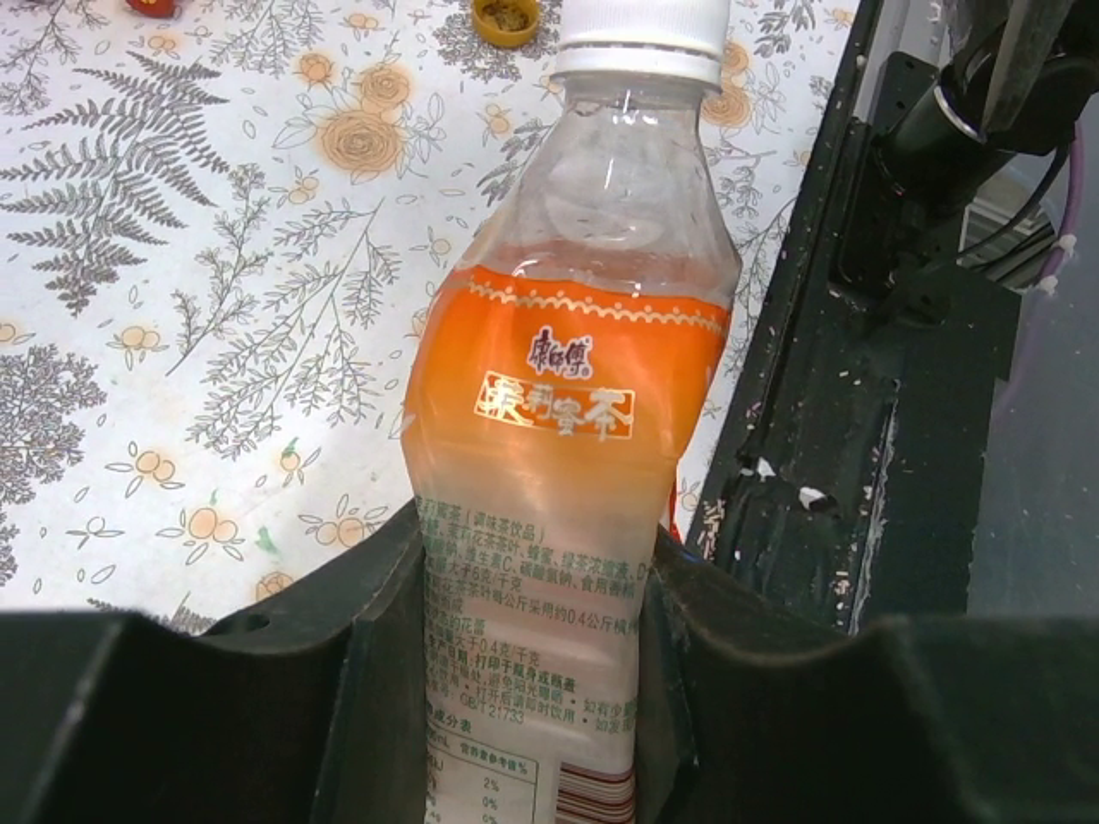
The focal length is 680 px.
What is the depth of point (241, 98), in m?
0.357
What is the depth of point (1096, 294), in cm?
41.4
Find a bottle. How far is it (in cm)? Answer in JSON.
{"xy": [577, 325], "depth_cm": 9.7}
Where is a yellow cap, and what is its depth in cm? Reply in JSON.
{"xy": [517, 30], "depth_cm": 40.6}
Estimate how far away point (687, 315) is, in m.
0.098
